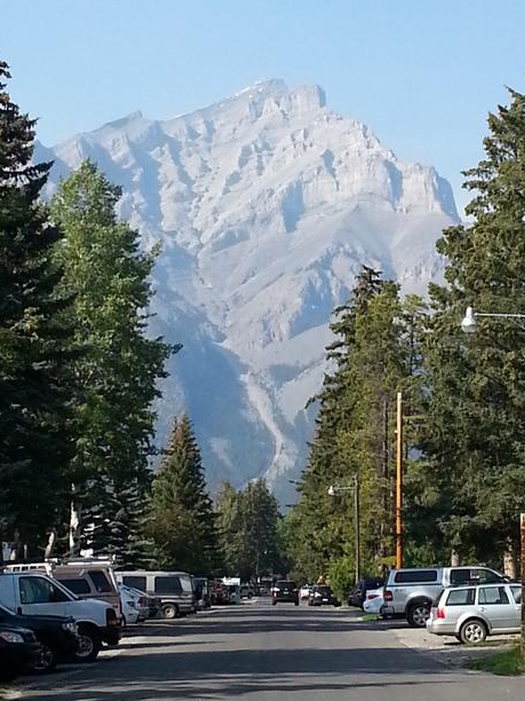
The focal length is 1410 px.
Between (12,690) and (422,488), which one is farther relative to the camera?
(422,488)

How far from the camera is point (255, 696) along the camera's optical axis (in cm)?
2065

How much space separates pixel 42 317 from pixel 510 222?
1878cm

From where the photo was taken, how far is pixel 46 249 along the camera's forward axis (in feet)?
140

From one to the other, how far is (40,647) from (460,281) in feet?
116

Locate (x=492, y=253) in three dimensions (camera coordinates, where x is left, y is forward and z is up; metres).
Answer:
(-8.07, 49.67, 3.40)

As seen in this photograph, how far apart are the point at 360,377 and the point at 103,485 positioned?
80.5ft

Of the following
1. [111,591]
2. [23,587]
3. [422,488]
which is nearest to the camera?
[23,587]

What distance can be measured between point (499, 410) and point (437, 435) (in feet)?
11.3

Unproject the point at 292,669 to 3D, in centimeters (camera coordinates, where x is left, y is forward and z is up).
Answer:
(-55, 2640, -592)

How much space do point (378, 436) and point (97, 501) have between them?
2412 cm

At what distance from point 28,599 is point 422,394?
117 feet

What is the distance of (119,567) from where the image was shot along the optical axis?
78707mm

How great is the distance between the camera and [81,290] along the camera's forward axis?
5355 cm

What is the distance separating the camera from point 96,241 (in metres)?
54.5

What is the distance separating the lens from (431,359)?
54.6m

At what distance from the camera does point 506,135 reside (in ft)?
179

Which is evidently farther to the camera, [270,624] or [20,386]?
[270,624]

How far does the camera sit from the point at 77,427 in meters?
45.1

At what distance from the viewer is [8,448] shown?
131ft

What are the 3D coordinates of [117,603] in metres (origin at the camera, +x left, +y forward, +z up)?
(3.66, 35.65, -6.35)

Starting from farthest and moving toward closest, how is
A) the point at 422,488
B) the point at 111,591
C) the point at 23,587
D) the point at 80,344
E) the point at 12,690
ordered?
1. the point at 422,488
2. the point at 80,344
3. the point at 111,591
4. the point at 23,587
5. the point at 12,690
